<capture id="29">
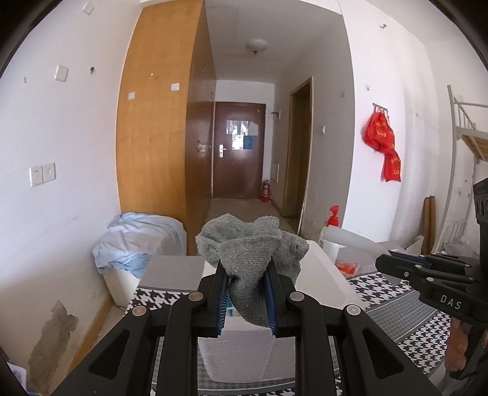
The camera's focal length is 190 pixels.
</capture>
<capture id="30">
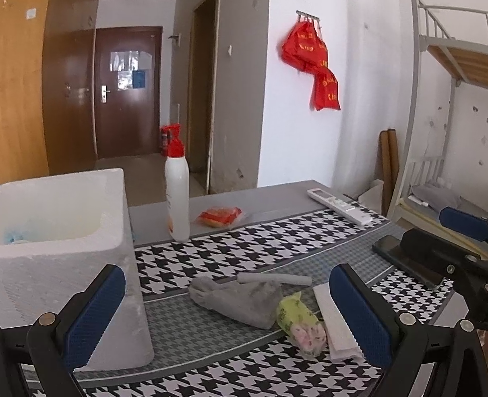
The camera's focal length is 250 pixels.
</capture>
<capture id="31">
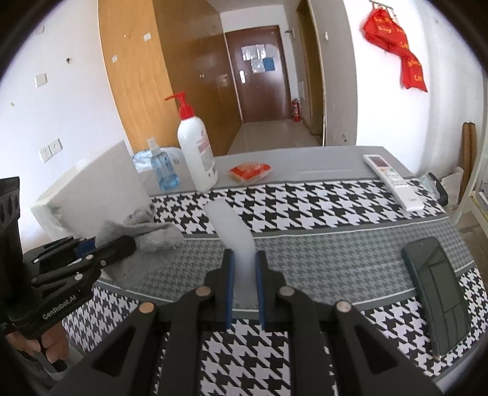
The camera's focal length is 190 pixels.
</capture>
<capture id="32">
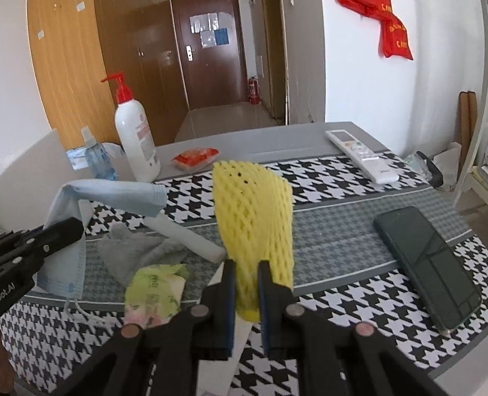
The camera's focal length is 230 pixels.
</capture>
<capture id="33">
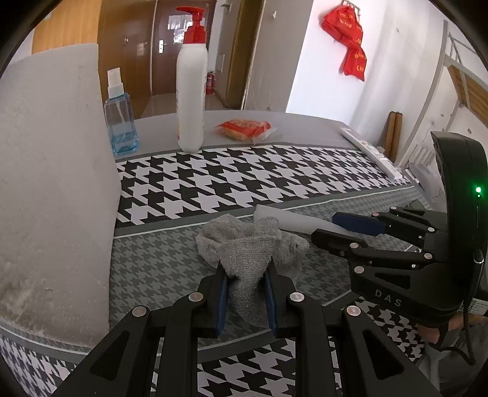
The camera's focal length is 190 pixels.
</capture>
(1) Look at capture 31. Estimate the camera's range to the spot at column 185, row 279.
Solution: 22 cm.
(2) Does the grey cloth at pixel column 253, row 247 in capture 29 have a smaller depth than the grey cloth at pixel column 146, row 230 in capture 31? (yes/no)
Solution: Yes.
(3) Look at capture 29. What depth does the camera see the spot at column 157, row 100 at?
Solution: 108 cm.
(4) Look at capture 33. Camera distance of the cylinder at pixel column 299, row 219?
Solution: 17 cm.
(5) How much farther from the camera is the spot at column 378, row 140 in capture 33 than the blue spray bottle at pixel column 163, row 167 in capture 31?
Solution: 130 cm.
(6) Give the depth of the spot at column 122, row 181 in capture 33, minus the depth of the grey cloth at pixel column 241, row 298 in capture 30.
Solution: -10 cm.
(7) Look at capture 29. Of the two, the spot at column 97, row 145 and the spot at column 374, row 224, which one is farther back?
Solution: The spot at column 374, row 224.
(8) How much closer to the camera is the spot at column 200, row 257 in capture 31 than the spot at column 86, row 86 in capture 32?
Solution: 81 cm.
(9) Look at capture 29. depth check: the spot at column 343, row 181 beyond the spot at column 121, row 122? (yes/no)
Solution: Yes.
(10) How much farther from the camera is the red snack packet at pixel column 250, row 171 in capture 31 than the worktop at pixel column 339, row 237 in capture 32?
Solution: 12 cm.
